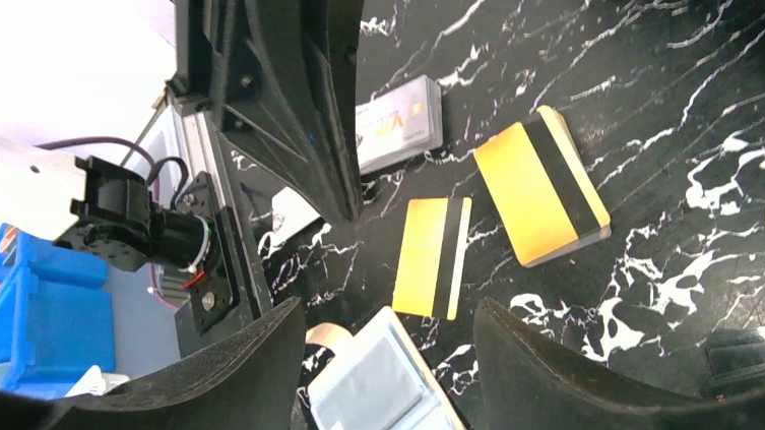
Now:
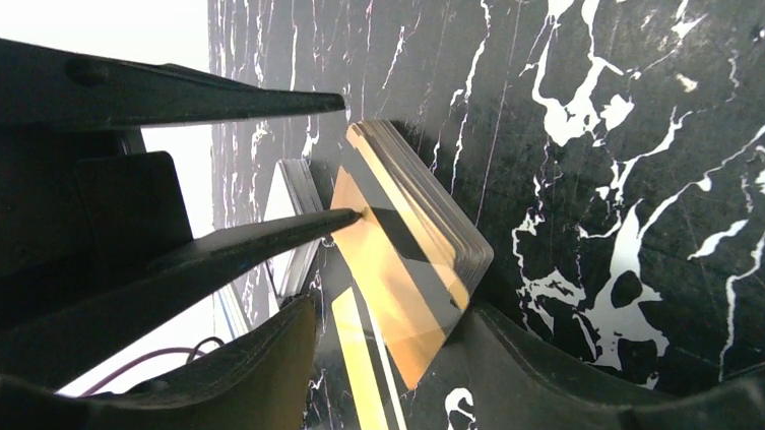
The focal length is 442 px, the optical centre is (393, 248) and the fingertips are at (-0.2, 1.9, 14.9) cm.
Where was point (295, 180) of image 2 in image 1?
[432, 98]
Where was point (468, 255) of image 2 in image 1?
[589, 224]
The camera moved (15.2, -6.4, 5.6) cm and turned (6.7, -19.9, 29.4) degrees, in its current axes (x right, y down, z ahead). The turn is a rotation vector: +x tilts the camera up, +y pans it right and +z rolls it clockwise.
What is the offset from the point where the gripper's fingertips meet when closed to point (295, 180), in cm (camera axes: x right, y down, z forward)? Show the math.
Same point in image 1: (432, 98)
Lens distortion: small
Corrected for the turn = (432, 98) rotated by (-6.7, 19.9, -29.4) degrees = (515, 105)
Disparity in x = 515 - 295 = 220 px
Pixels from centre = 515 - 393 = 122 px
Depth = (focal length * move right - pixels from centre * move ahead) / disparity = (442 * 15.2 - 122 * 5.6) / 220 = (6718.4 - 683.2) / 220 = 6035.2 / 220 = 27.4 cm
Right of the camera = (x - centre x) * depth / focal length = (295 - 393) * 27.4 / 442 = -6.1 cm
Down from the camera = (y - centre y) * depth / focal length = (180 - 248) * 27.4 / 442 = -4.2 cm
Offset = (right, down, depth) - fingertips = (-6.1, -4.2, 27.4) - (-0.2, 1.9, 14.9) = (-5.9, -6.1, 12.5) cm
Between the fingers? no
